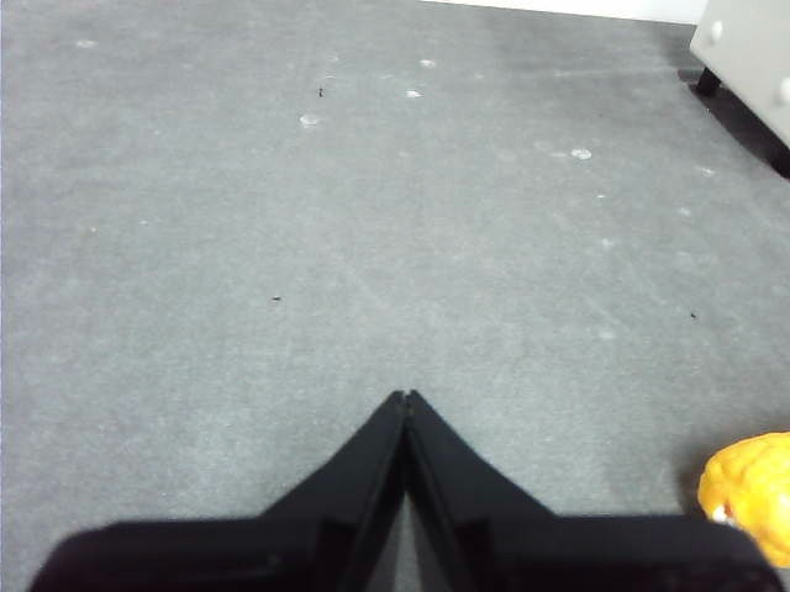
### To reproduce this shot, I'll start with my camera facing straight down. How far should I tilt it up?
~47°

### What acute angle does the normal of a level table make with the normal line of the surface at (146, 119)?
~0°

